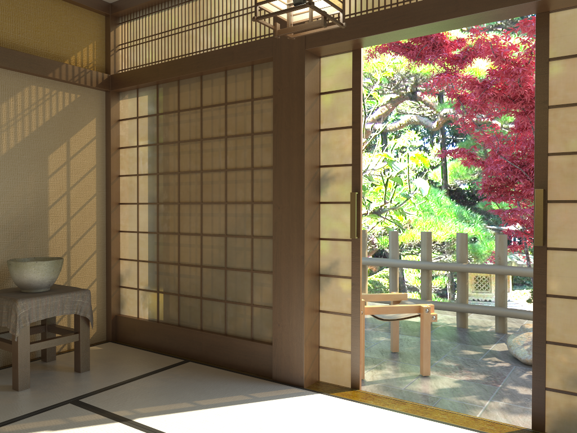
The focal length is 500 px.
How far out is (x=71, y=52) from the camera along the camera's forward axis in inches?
165

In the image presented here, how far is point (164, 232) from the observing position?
13.7ft

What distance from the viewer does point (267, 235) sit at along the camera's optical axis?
358 centimetres

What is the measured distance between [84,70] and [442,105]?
6.44 meters

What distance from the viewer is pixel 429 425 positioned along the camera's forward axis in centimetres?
272

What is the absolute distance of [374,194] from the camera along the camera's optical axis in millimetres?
9152

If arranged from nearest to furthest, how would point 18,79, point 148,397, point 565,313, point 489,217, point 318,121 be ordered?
1. point 565,313
2. point 148,397
3. point 318,121
4. point 18,79
5. point 489,217

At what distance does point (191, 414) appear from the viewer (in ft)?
9.39

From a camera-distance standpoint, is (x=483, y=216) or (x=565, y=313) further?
(x=483, y=216)

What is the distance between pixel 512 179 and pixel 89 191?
438 centimetres

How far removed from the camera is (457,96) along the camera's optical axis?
6.22m

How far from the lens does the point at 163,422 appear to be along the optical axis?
9.06ft

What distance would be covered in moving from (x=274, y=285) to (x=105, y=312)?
1921 mm

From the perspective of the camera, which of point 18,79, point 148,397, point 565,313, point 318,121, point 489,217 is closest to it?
point 565,313

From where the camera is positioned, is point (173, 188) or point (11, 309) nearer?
point (11, 309)

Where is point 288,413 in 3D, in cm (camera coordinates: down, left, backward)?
(113, 0, -288)

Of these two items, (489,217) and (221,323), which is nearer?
(221,323)

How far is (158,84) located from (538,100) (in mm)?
2923

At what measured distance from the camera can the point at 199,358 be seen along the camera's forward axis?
3907mm

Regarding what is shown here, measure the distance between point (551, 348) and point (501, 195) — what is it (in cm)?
337

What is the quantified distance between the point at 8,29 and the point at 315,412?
352 cm

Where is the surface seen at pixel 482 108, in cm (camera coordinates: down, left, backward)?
(-110, -198, -511)

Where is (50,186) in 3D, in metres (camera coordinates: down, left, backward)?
(-0.24, 1.93, -4.06)
